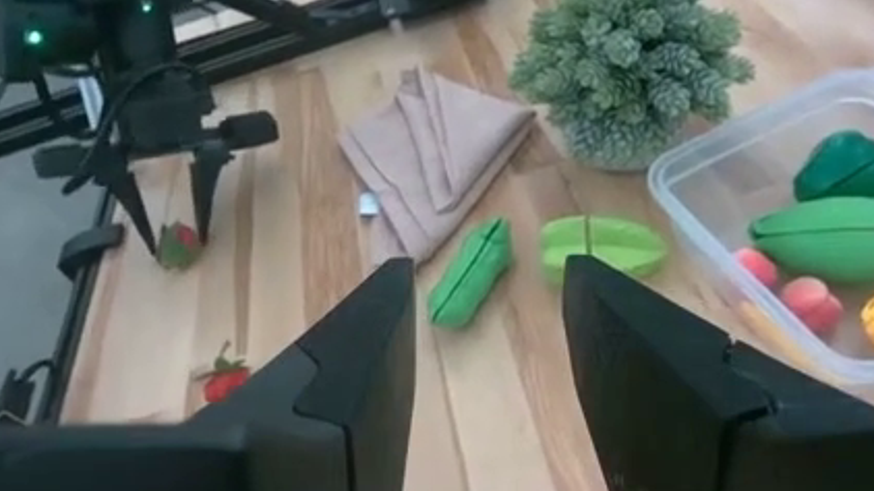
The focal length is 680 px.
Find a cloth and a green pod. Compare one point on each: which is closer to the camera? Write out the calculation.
Cloth: at (431, 148), depth ≈ 54.6 cm
Green pod: at (846, 241), depth ≈ 36.6 cm
Depths: 36.6 < 54.6
Closer to the camera: green pod
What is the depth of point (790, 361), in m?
0.368
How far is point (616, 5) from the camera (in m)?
0.421
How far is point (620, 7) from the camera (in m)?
0.421
